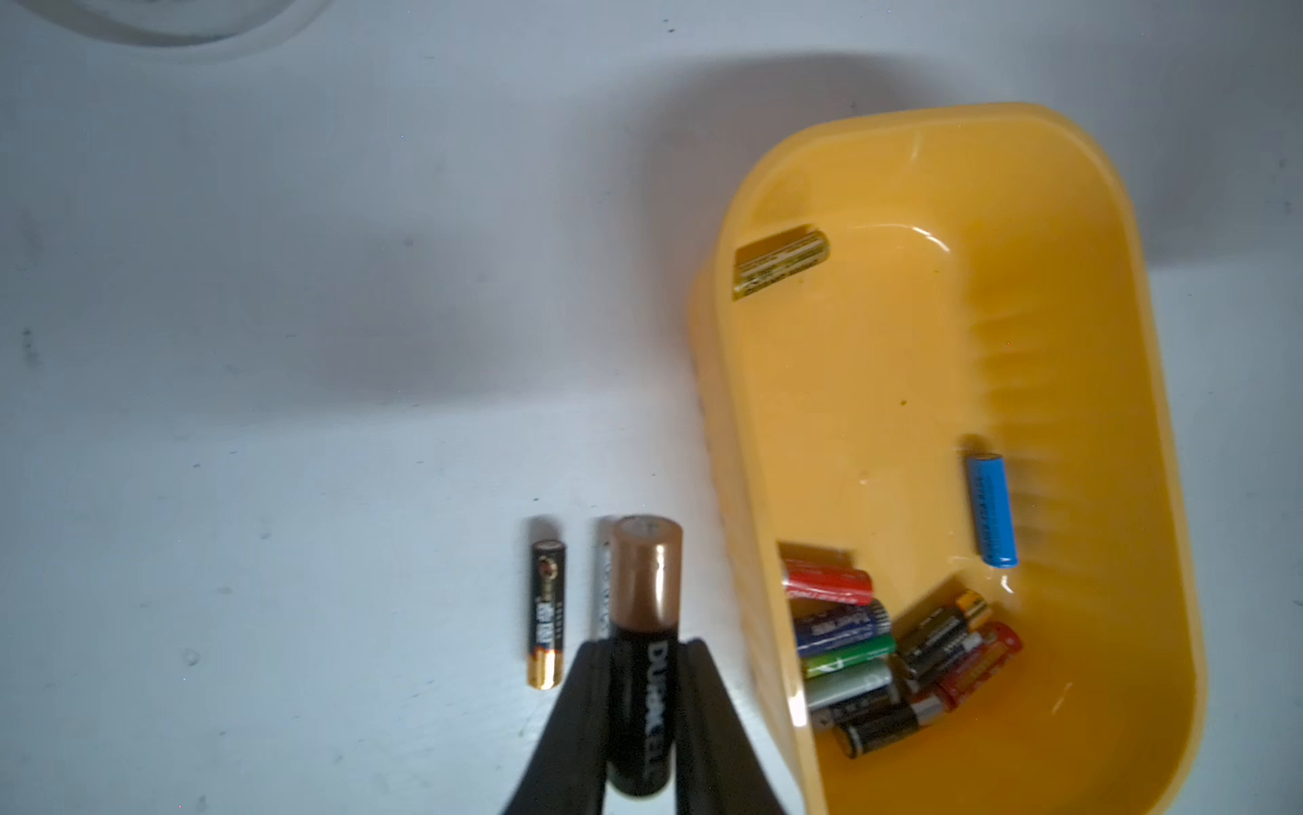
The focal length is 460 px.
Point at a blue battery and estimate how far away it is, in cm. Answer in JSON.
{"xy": [988, 485], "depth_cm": 21.0}
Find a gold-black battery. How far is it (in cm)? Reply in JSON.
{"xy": [550, 550], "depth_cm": 17.3}
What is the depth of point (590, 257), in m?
0.19
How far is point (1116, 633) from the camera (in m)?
0.18
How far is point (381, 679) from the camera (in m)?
0.17
